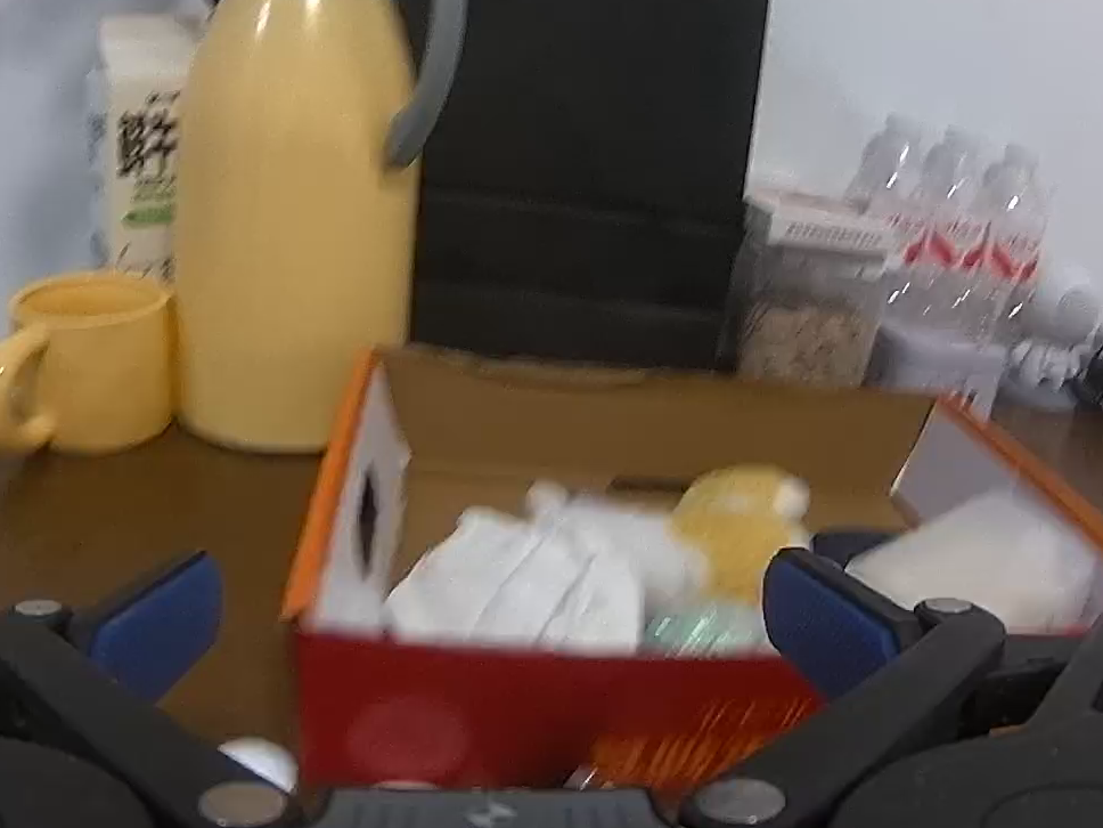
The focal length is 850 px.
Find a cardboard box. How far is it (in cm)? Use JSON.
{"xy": [439, 436], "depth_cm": 44.2}
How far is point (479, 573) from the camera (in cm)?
30.8
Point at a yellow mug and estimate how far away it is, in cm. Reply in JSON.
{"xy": [78, 379], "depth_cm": 41.2}
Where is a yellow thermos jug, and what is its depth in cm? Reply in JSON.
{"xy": [305, 111], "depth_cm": 40.5}
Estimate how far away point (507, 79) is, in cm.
54.8
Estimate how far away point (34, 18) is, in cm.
62.0
